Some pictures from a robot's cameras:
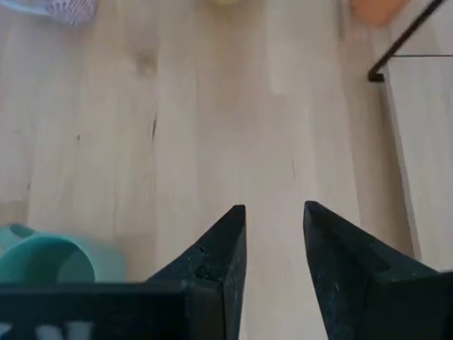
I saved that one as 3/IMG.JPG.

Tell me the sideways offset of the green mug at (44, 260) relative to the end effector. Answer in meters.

0.197 to the left

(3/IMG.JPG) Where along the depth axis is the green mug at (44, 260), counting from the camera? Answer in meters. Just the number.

0.284

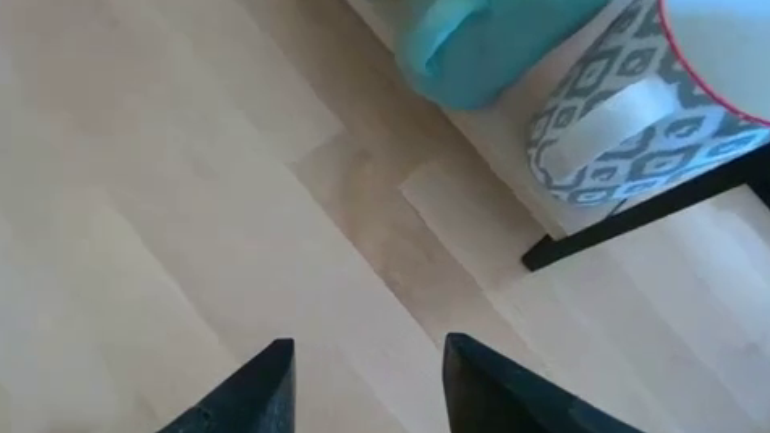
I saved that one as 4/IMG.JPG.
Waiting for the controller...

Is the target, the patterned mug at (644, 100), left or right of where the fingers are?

right

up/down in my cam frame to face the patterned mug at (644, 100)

up

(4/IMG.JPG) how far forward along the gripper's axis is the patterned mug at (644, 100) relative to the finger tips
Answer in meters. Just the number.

0.117

